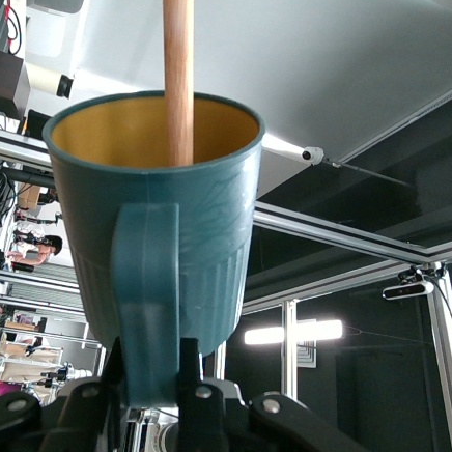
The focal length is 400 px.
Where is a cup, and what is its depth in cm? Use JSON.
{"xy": [158, 224], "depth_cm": 10.9}
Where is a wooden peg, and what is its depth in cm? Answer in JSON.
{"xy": [179, 58], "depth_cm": 13.2}
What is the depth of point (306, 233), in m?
0.922
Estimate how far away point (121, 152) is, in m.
0.182
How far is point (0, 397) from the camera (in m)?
0.110
